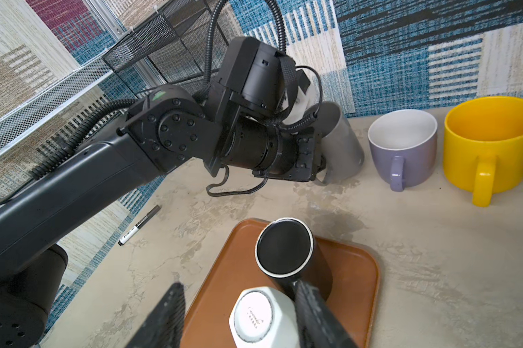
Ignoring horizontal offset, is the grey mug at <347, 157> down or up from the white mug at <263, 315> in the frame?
up
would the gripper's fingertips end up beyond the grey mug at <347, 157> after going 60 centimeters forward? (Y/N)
Y
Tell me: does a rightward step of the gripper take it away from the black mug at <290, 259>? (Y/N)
N
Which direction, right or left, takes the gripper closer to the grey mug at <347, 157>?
right
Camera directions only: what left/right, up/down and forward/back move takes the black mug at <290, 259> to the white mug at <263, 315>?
left by 3.7 centimeters, then down by 3.8 centimeters, then back by 4.2 centimeters
